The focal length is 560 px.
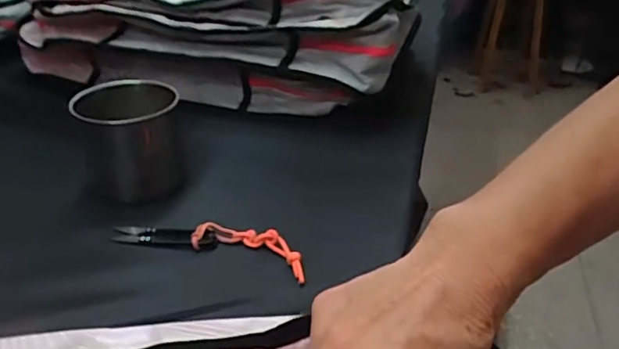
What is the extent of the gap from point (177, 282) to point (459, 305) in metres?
0.280

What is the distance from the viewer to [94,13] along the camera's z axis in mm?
726

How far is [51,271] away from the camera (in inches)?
19.34

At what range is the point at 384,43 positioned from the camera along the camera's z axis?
2.107 ft

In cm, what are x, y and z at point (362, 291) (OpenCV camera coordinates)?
(2.5, 5.6, 26.6)

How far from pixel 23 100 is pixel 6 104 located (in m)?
0.021

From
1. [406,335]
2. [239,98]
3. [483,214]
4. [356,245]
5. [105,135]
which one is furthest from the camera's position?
[239,98]

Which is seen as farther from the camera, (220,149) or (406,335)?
(220,149)

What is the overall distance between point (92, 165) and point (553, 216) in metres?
0.447

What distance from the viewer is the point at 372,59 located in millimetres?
646

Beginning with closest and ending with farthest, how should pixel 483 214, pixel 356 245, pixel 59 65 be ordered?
pixel 483 214
pixel 356 245
pixel 59 65

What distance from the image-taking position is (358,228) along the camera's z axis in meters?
0.634

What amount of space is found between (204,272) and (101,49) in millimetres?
419

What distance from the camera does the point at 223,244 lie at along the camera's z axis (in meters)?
0.496

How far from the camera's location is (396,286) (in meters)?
0.262

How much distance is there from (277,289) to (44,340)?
189mm

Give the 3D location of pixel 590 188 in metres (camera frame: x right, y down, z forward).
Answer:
(0.140, 0.007, 0.277)

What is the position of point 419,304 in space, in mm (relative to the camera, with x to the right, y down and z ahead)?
(49, 58, 249)

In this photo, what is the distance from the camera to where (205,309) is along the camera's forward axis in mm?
441

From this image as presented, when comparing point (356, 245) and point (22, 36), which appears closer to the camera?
point (356, 245)

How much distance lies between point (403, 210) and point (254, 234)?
0.696 ft

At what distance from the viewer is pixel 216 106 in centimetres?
75.5

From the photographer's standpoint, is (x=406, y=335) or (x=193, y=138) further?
(x=193, y=138)
